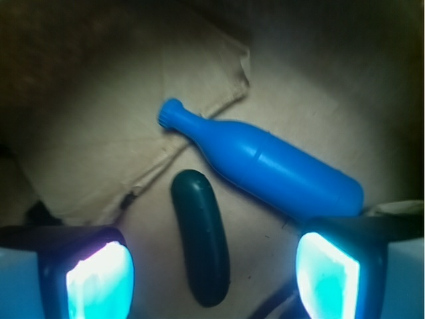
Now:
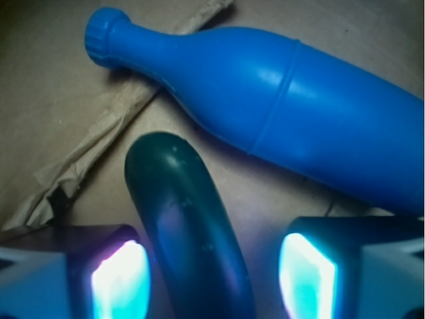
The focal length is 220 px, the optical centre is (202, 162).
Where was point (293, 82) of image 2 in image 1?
[261, 155]
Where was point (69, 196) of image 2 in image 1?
[135, 195]
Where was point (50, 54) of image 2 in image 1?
[130, 109]
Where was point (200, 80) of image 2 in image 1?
[215, 147]
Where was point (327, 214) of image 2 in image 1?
[283, 226]
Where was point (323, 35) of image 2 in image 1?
[297, 115]
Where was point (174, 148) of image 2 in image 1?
[198, 181]
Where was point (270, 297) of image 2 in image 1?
[242, 270]
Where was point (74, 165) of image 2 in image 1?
[142, 179]
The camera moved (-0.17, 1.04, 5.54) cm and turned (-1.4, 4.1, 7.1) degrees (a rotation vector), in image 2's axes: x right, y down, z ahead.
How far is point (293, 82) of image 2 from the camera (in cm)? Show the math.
Same point in image 1: (261, 155)
Lens distortion: small
With the camera's turn undone = (261, 155) rotated by (1.4, -4.1, -7.1) degrees = (243, 144)
Shift in y = 144 − 82 = 62 px
Pixels from centre = 144 − 162 = -18 px
Depth = (focal length × move down − pixels from centre × move ahead) ÷ shift = (220 × 1.04 − (-18) × 5.54) ÷ 62 = (228.8 − (-99.72)) ÷ 62 = 328.52 ÷ 62 = 5.3 cm
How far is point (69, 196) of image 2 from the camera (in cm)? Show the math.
Same point in image 1: (135, 195)
Lens distortion: small
With the camera's turn undone = (135, 195) rotated by (1.4, -4.1, -7.1) degrees = (122, 199)
Shift in x = 122 − 69 = 53 px
Pixels from centre = 122 − 202 = -80 px
Depth = (focal length × move right − pixels from centre × move ahead) ÷ shift = (220 × (-0.17) − (-80) × 5.54) ÷ 53 = (-37.4 − (-443.2)) ÷ 53 = 405.8 ÷ 53 = 7.7 cm
